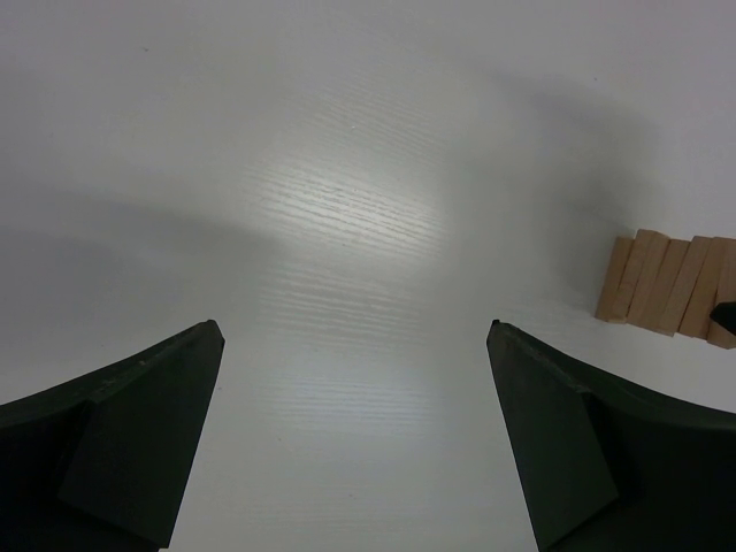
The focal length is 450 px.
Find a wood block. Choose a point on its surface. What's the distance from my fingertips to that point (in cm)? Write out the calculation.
Where the fingertips would meet: pixel (351, 332), depth ≈ 14.9 cm
Wood block: pixel (622, 247), depth ≈ 38.1 cm
Ahead = object depth - fingertip depth = 38.1 - 14.9 = 23.2 cm
Right of the fingertips ≈ 22.0 cm
Down from the fingertips ≈ -4.3 cm
Distance = sqrt(ahead^2 + right^2 + down^2) = sqrt(23.2^2 + 22.0^2 + (-4.3)^2) = 32.3 cm
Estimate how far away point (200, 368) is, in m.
0.134
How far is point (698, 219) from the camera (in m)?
0.424
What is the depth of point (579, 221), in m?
0.364
